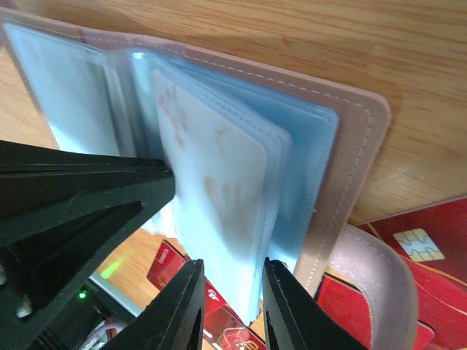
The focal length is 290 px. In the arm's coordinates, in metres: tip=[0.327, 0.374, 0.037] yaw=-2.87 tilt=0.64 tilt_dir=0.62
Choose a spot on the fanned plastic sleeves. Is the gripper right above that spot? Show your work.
Fanned plastic sleeves: pixel (219, 181)
Where the gripper would land: (241, 263)
Offset right in the image ≈ -0.011 m
Offset up in the image ≈ 0.029 m
Image right, in the arm's axes = (cos(yaw), sin(yaw)) = (cos(-2.87), sin(-2.87)) = (-0.963, -0.268)
Image up, in the arm's axes = (-sin(yaw), cos(yaw)) = (0.268, -0.963)
Move = offset right · image right + offset up · image up = -0.011 · (-0.963, -0.268) + 0.029 · (0.268, -0.963) = (0.018, -0.025) m
Goal = tip + move = (0.327, 0.374) + (0.018, -0.025) = (0.345, 0.349) m
Length of the move = √(0.018² + (-0.025)²) = 0.031 m
Lined up (within 0.02 m)? 0.031 ≥ 0.02, so no
